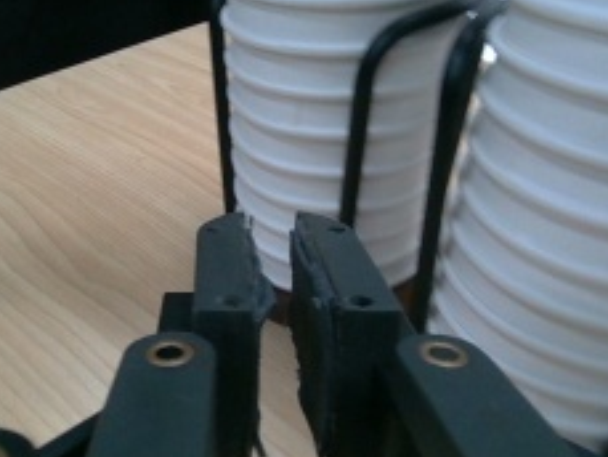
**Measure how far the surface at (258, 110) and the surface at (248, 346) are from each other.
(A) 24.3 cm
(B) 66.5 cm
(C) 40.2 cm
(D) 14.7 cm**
(D) 14.7 cm

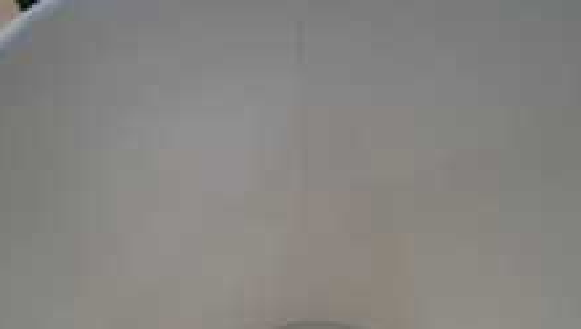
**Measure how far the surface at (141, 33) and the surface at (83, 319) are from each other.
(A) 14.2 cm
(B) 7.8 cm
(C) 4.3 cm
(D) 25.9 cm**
(C) 4.3 cm

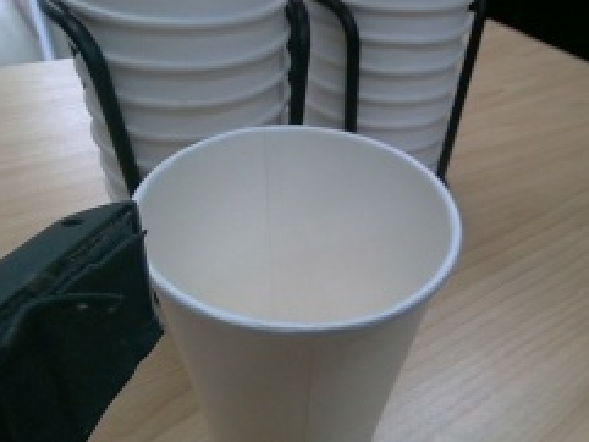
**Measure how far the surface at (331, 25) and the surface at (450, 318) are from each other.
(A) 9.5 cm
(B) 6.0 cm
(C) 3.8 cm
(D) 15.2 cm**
(D) 15.2 cm

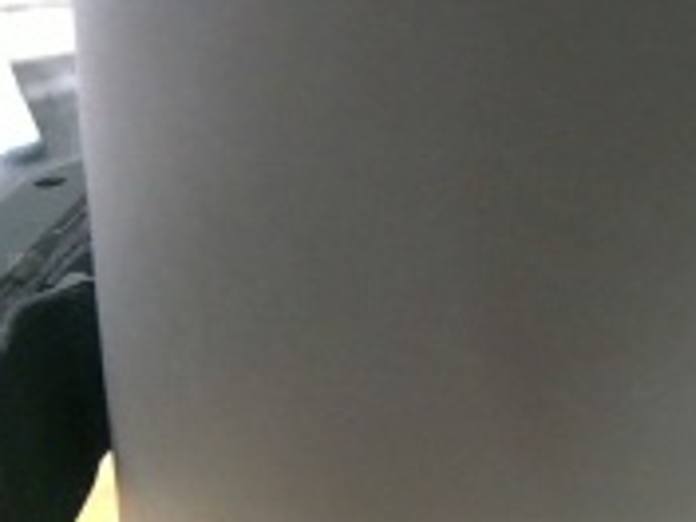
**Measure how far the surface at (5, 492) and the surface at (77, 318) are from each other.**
1.6 cm

